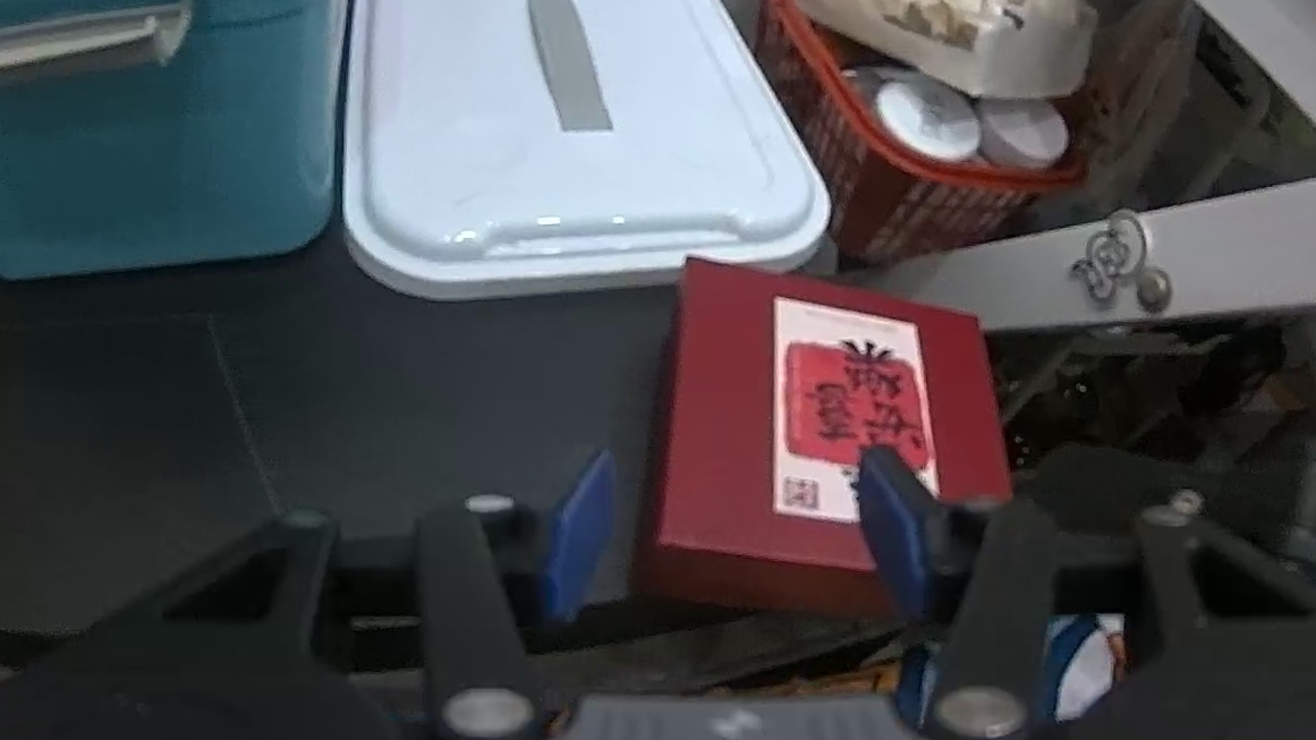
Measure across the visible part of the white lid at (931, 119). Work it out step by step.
Actual size ≈ 5.3 cm
Opposite edges: (879, 90), (978, 145)
Apparent size = sqrt((978 - 879)^2 + (145 - 90)^2) = 113 px
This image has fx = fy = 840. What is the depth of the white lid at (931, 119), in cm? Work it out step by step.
Depth = focal length * actual size / apparent size = 840 * 5.3 / 113 = 39.4 cm
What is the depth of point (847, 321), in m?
0.277
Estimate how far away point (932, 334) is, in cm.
28.3
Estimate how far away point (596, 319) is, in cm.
30.7
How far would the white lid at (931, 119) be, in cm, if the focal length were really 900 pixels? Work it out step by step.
Depth = focal length * actual size / apparent size = 900 * 5.3 / 113 = 42.2 cm
